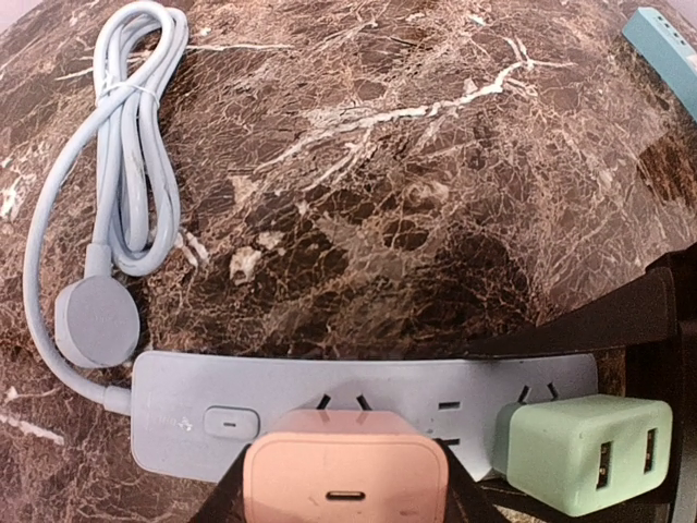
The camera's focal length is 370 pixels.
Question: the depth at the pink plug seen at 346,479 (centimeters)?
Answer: 6.7cm from the camera.

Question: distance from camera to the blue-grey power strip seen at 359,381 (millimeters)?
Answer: It's 115mm away.

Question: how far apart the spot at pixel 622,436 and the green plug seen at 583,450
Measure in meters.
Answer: Straight line: 0.013m.

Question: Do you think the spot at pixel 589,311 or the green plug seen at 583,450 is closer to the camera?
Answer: Closer: the green plug seen at 583,450

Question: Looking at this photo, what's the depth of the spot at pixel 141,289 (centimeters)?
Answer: 14.9cm, roughly.

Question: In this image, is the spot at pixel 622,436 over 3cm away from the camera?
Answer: Yes.

